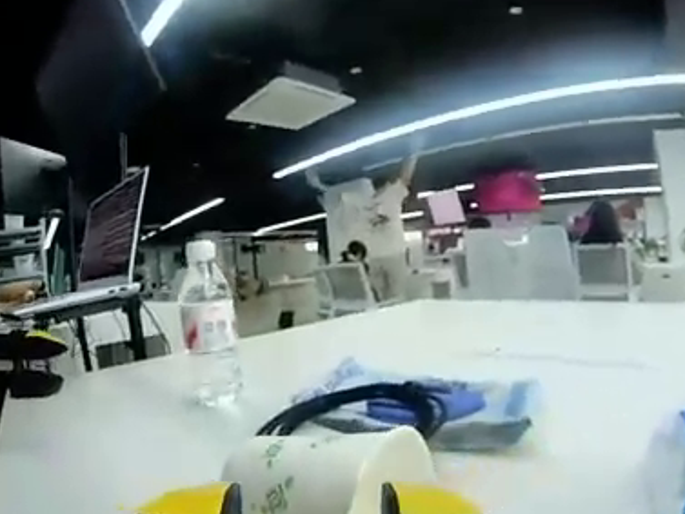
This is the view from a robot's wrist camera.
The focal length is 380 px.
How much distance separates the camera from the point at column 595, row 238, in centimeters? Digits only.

228.1

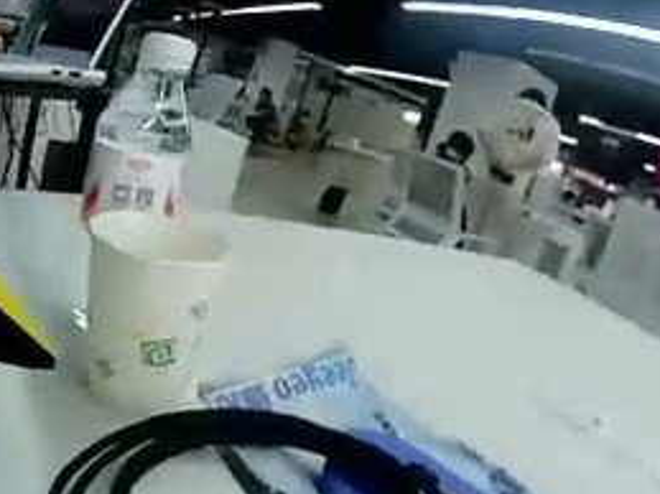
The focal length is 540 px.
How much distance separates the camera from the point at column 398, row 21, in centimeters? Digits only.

513.7

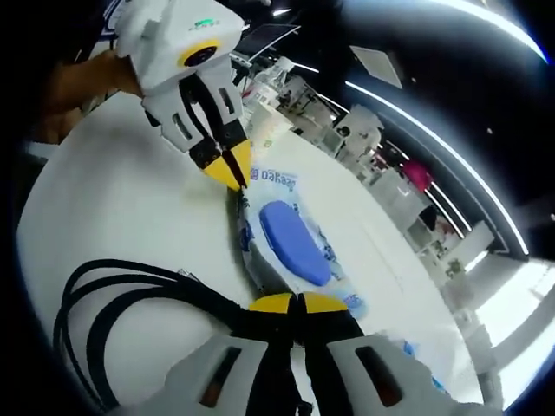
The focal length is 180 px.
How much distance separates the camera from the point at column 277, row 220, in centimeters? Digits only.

18.9

